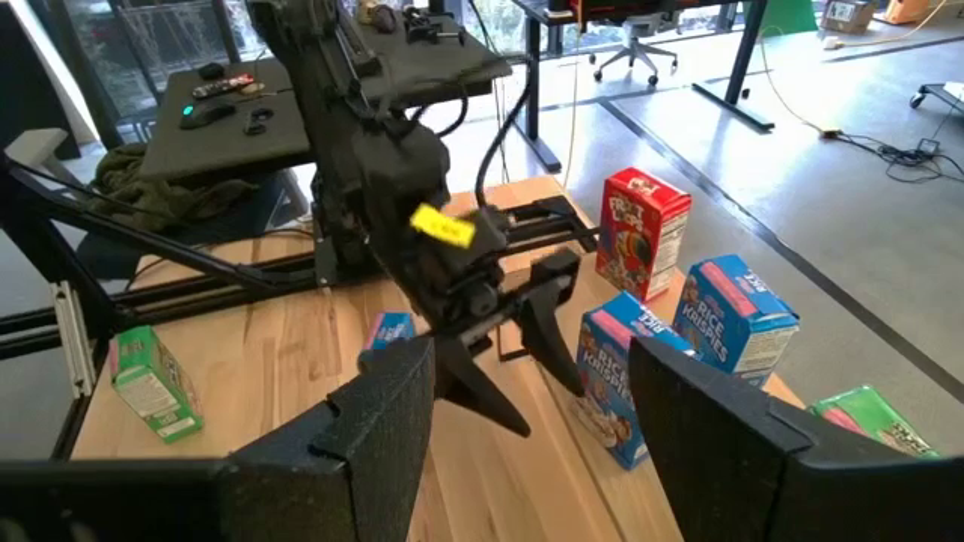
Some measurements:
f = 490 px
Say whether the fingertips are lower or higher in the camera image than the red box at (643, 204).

lower

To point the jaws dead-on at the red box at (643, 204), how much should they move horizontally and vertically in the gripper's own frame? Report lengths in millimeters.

129 millimeters to the right, 44 millimeters down

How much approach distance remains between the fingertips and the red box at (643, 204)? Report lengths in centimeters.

34.9 centimeters

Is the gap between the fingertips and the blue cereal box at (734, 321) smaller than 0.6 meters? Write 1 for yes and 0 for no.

1

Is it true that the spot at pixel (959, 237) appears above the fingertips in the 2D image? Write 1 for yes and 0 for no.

1

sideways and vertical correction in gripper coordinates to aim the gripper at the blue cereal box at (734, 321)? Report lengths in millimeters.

158 millimeters to the right, 96 millimeters down

